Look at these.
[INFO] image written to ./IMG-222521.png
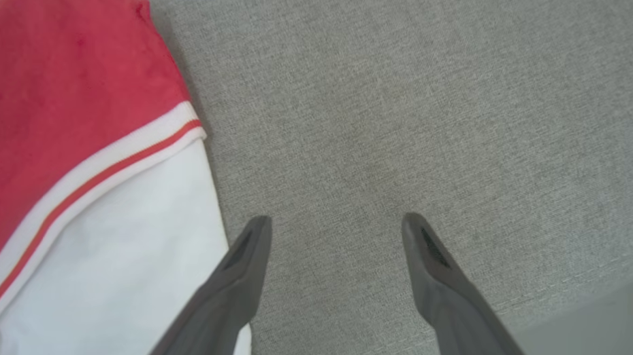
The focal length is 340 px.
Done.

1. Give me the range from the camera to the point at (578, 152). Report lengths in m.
Estimated at 0.149 meters.
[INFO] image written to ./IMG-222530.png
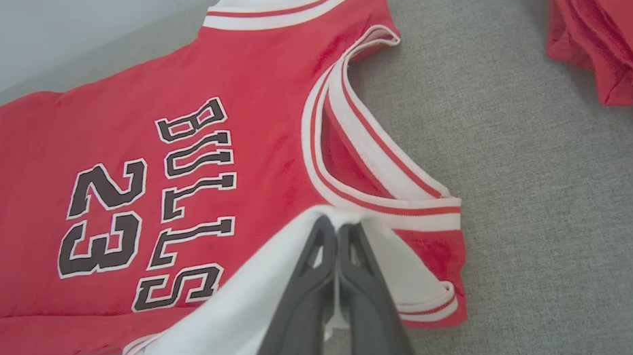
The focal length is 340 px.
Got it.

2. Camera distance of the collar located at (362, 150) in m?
The camera is 0.198 meters from the collar located at (362, 150).
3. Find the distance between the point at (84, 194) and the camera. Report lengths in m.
I'd estimate 0.288 meters.
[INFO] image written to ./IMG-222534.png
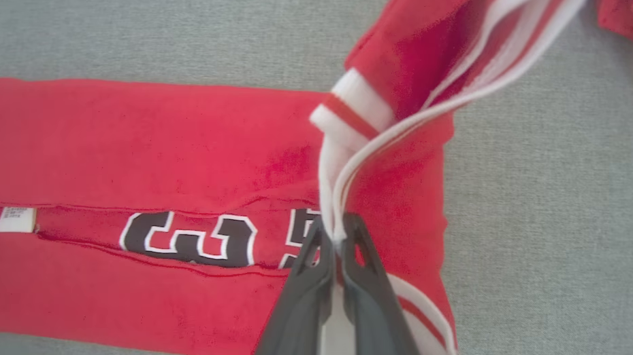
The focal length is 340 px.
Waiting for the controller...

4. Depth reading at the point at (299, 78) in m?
I'd estimate 0.223 meters.
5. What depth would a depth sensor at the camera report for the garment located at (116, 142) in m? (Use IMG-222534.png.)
0.220 meters, roughly.
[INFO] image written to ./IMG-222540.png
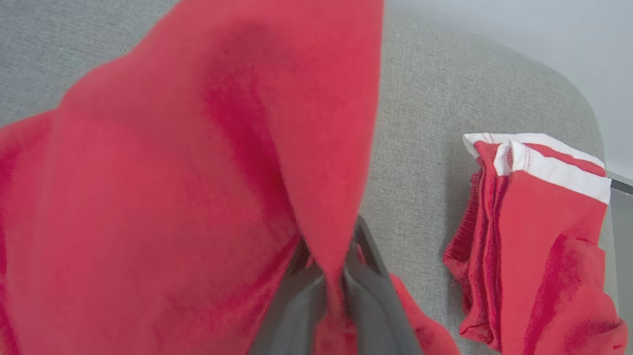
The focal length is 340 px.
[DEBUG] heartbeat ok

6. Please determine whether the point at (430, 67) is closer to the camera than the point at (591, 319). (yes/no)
no
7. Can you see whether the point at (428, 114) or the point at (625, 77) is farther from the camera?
It's the point at (625, 77).
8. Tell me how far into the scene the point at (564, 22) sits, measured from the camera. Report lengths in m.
It's 0.418 meters away.
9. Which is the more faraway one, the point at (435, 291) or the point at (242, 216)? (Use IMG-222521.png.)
My answer is the point at (242, 216).
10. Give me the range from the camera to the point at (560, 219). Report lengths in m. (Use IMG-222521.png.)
Around 0.146 meters.
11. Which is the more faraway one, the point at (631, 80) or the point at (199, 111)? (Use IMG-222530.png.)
Looks like the point at (199, 111).
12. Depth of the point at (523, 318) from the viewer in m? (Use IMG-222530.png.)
0.151 meters from the camera.
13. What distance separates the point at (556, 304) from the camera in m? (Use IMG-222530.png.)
Around 0.148 meters.
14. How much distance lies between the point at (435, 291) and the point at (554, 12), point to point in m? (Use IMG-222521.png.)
0.160 meters or so.
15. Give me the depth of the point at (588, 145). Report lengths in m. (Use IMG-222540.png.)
Somewhere near 0.324 meters.
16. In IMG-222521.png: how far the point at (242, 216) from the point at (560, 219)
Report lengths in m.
I'd say 0.151 meters.
